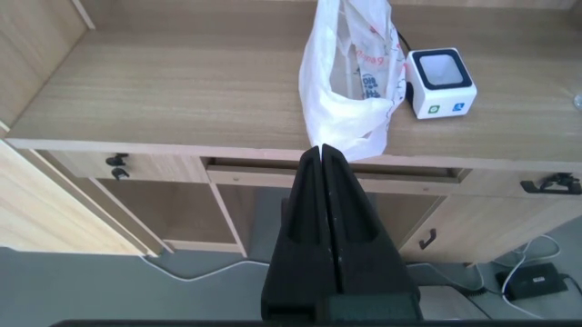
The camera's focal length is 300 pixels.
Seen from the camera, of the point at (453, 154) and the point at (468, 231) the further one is the point at (468, 231).
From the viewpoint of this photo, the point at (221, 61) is 25.1 in away.
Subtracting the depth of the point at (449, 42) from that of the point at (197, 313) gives 13.1 in.
